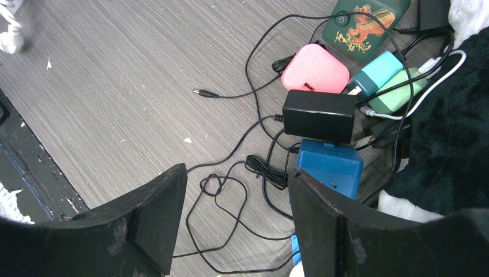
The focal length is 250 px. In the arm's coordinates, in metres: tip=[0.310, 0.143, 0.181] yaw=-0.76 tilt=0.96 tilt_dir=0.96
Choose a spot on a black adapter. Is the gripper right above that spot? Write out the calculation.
Black adapter: pixel (318, 112)
Where the gripper would land: (267, 165)
Error right in the image ≈ 0.057 m
Error up in the image ≈ 0.053 m
Image right, in the arm's axes = (cos(yaw), sin(yaw)) = (cos(-0.76), sin(-0.76)) = (0.725, -0.689)
Image up, in the arm's axes = (-sin(yaw), cos(yaw)) = (0.689, 0.725)
Move = error right × image right + error up × image up = 0.057 × (0.725, -0.689) + 0.053 × (0.689, 0.725) = (0.078, -0.001) m
Goal = tip + move = (0.310, 0.143) + (0.078, -0.001) = (0.388, 0.142) m
Length of the move = √(0.078² + (-0.001)²) = 0.078 m
Lined up (within 0.02 m)? 0.078 ≥ 0.02, so no
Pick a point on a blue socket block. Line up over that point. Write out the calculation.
Blue socket block: pixel (331, 161)
Where the gripper would land: (267, 165)
Error right in the image ≈ 0.067 m
Error up in the image ≈ 0.005 m
Image right, in the arm's axes = (cos(yaw), sin(yaw)) = (cos(-0.76), sin(-0.76)) = (0.725, -0.689)
Image up, in the arm's axes = (-sin(yaw), cos(yaw)) = (0.689, 0.725)
Move = error right × image right + error up × image up = 0.067 × (0.725, -0.689) + 0.005 × (0.689, 0.725) = (0.052, -0.043) m
Goal = tip + move = (0.310, 0.143) + (0.052, -0.043) = (0.362, 0.100) m
Length of the move = √(0.052² + (-0.043)²) = 0.067 m
Lined up before moving (within 0.02 m)? 0.067 ≥ 0.02, so no
